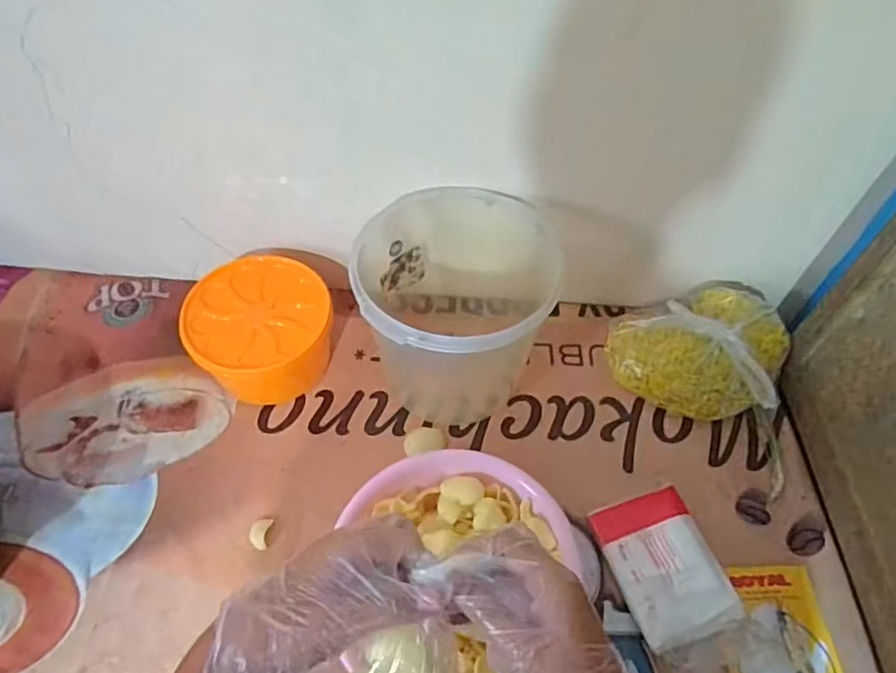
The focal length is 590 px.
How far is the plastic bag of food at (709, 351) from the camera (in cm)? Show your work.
Endpoints: (605, 351), (789, 351)
Real size: about 26.5 cm
Apparent size = 789 - 605 = 184 px
Depth = focal length * real size / apparent size = 590 * 26.5 / 184 = 85.0 cm
